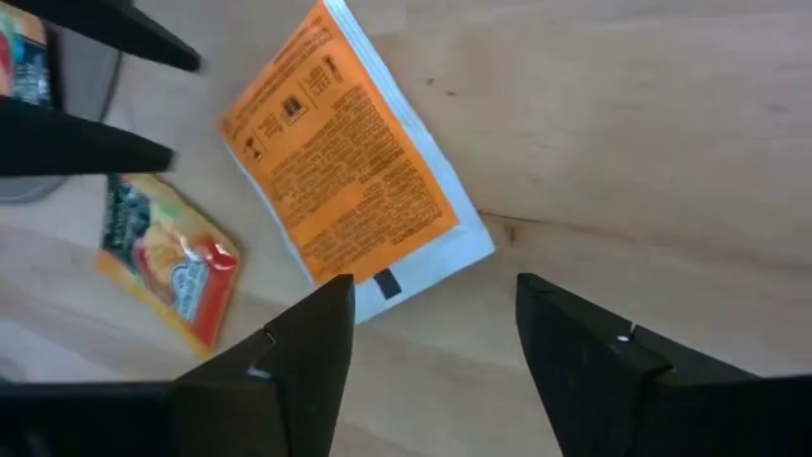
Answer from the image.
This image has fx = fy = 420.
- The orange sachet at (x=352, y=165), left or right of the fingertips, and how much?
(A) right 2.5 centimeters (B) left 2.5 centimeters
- (B)
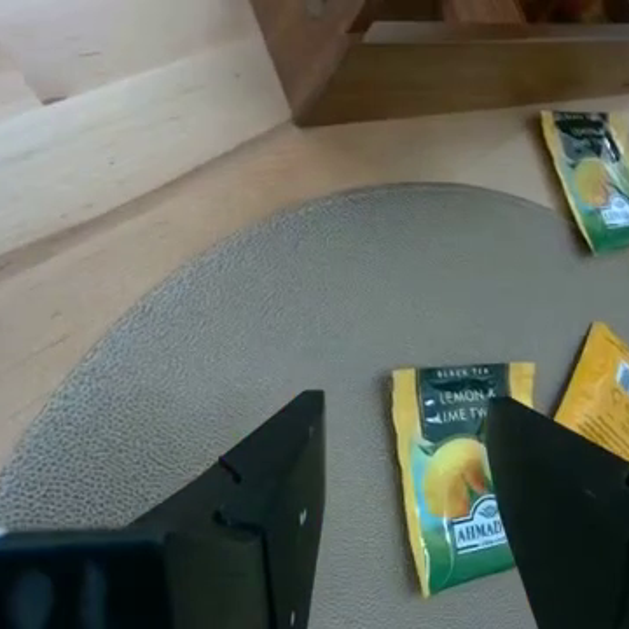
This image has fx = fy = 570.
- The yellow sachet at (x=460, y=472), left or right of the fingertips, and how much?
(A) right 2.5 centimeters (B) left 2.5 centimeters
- (A)
